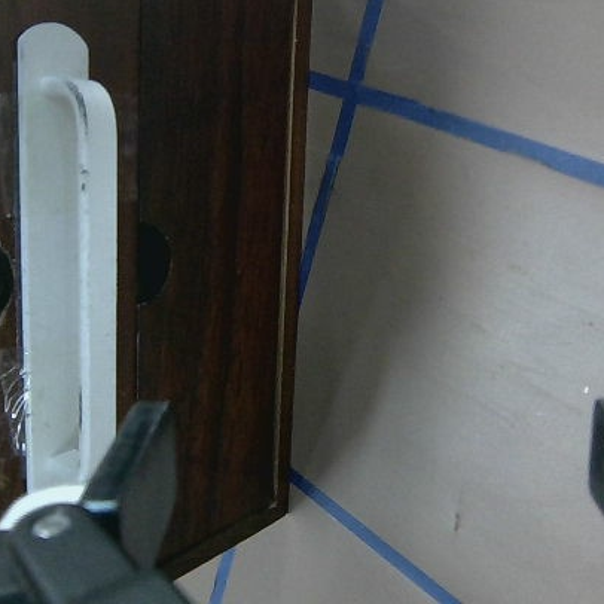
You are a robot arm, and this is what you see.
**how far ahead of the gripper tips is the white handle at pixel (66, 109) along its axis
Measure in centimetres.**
Roughly 12.6 centimetres ahead of the tips.

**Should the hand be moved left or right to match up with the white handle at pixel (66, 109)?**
For the white handle at pixel (66, 109), it's left.

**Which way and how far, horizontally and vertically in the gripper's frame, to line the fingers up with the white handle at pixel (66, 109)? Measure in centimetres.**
You'd move 11.8 centimetres to the left and 6.6 centimetres up.

